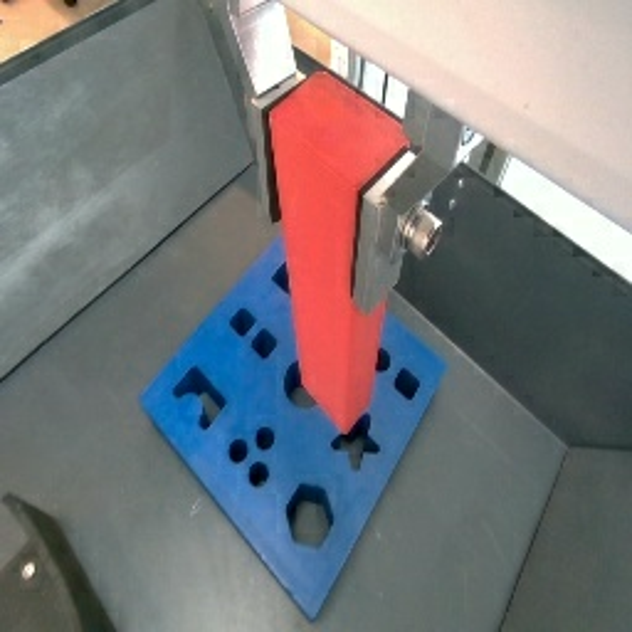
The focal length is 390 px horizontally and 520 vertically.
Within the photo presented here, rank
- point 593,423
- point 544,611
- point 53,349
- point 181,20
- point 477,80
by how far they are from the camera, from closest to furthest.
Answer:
point 477,80
point 544,611
point 593,423
point 53,349
point 181,20

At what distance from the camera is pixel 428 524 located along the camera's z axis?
1.275 ft

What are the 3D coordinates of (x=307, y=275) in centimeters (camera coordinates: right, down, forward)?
(-0.1, -1.2, 15.7)

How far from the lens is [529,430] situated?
0.431m

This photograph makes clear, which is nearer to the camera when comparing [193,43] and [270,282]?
[270,282]

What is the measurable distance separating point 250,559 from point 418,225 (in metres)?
0.343

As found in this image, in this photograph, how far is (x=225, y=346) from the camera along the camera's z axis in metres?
0.412

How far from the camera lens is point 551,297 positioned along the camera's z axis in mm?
376

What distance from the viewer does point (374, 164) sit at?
0.361ft

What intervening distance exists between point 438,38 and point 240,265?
46.4 centimetres

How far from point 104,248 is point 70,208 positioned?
5.2cm

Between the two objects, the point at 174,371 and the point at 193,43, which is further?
the point at 193,43

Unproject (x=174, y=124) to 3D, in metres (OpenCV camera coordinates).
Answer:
(-0.189, -0.201, 0.538)

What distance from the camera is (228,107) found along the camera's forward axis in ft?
1.894

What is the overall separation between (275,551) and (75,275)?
357mm

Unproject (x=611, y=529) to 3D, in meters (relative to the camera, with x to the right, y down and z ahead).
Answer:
(0.272, 0.145, 0.344)

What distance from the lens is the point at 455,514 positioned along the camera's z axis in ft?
1.288

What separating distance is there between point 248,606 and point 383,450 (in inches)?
6.58

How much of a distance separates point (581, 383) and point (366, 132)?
1.265 ft

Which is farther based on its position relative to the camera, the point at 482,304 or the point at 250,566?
the point at 482,304

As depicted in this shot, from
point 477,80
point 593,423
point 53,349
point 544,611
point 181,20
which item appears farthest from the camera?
point 181,20

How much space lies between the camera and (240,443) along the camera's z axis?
1.228ft

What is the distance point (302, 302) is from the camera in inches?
6.85
